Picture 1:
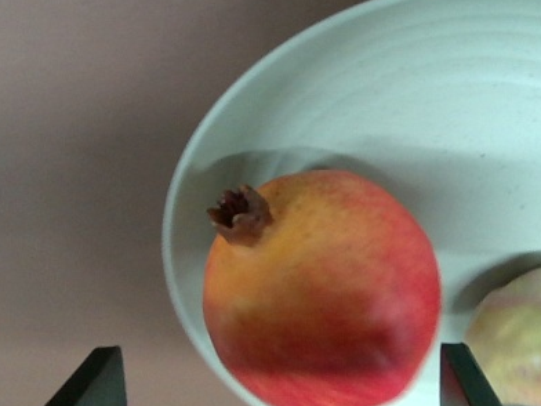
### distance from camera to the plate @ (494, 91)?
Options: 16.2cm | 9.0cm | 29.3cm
16.2cm

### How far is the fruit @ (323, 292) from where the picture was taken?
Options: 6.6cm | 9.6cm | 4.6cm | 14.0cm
14.0cm

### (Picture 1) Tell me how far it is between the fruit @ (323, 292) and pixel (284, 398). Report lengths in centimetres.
3.6cm

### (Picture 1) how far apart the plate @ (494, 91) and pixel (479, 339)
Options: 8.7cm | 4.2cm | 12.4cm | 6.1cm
8.7cm

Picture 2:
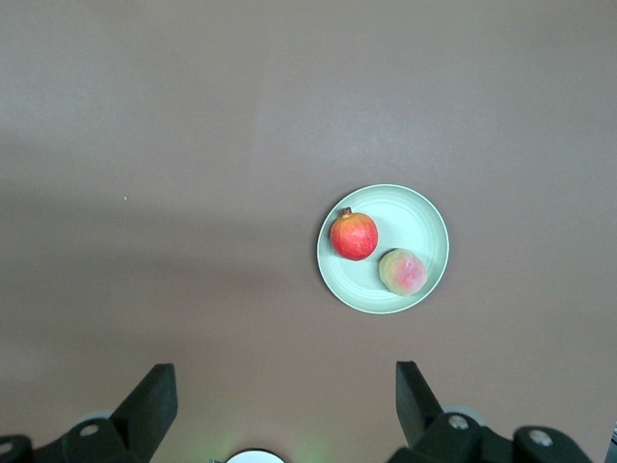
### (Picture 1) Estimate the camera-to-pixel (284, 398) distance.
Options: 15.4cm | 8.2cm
15.4cm

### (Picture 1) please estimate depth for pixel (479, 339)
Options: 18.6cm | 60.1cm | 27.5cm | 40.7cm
18.6cm

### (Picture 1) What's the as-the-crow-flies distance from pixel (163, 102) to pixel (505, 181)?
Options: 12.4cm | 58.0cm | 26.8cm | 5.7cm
12.4cm

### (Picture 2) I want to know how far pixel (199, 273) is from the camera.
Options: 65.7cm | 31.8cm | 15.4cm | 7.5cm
65.7cm

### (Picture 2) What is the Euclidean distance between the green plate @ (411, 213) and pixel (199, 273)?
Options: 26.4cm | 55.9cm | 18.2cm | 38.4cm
38.4cm

